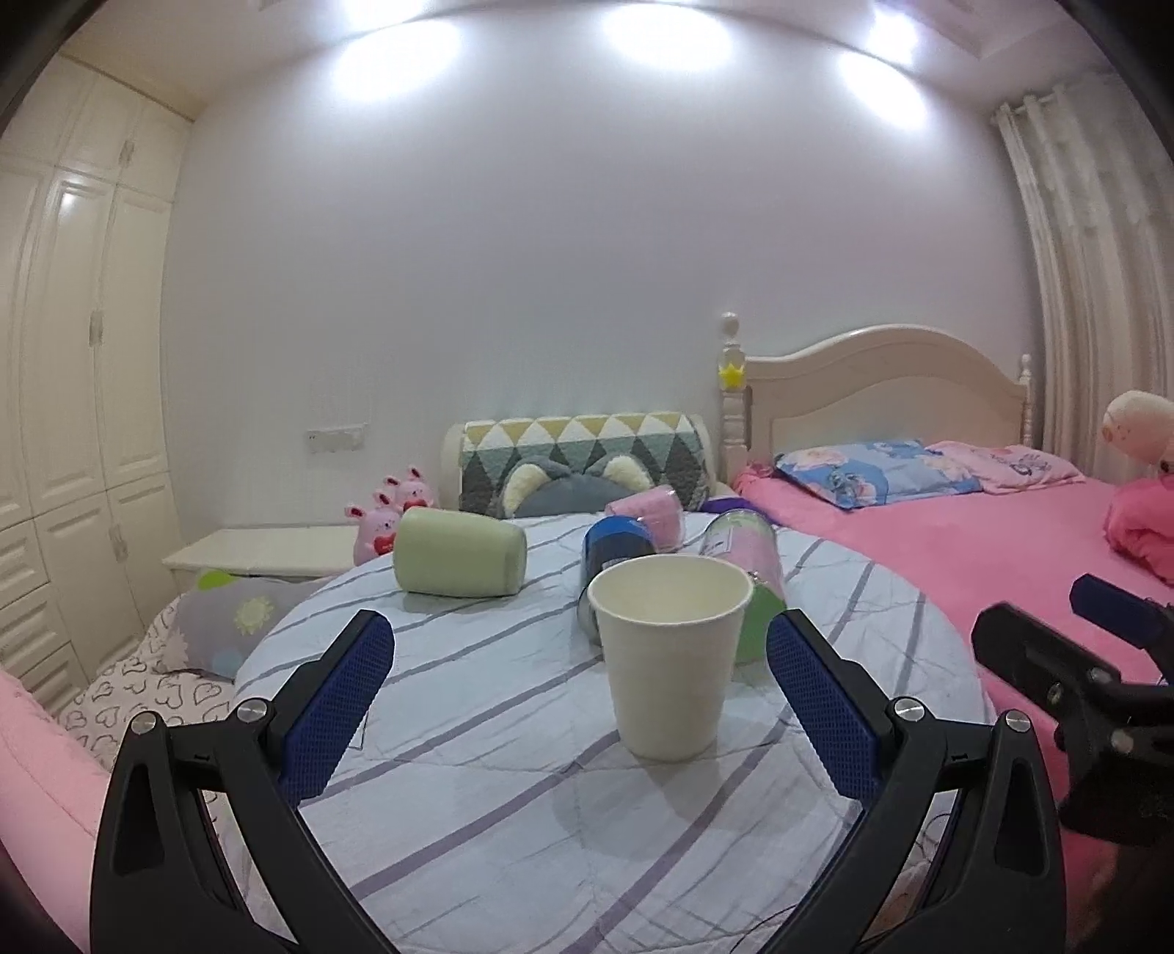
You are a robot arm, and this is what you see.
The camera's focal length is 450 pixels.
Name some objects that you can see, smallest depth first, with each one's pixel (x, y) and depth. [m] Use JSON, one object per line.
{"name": "white paper cup", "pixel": [669, 625], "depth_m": 0.159}
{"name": "light green cup", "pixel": [436, 552], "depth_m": 0.358}
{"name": "pink cup", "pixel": [659, 508], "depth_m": 0.450}
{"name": "pink pig plush toy", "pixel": [378, 525], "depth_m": 0.757}
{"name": "gray pillow", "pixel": [213, 632], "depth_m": 0.814}
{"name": "pink pig plush toy", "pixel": [412, 490], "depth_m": 0.993}
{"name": "blue floral pillow", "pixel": [850, 476], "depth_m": 1.043}
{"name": "gray pillow", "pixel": [571, 493], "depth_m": 1.055}
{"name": "gray plush toy", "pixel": [536, 486], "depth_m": 1.088}

